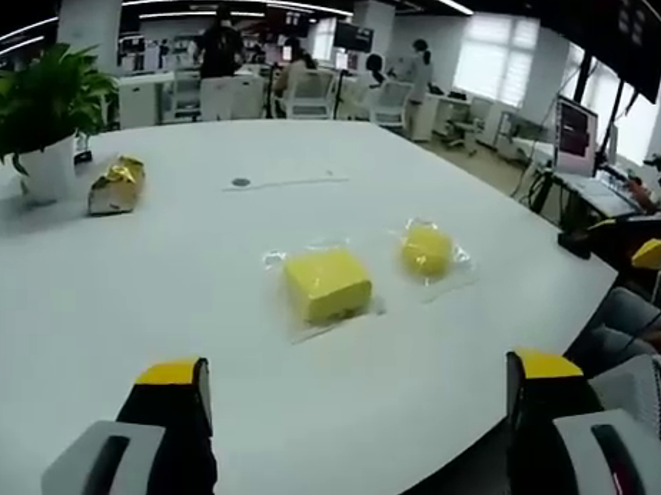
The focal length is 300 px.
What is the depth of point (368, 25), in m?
5.63
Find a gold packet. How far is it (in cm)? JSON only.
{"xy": [116, 189], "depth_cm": 40.6}
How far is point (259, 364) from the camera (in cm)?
26.7
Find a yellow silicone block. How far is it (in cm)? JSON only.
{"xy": [329, 282], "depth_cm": 33.5}
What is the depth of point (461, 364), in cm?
30.4
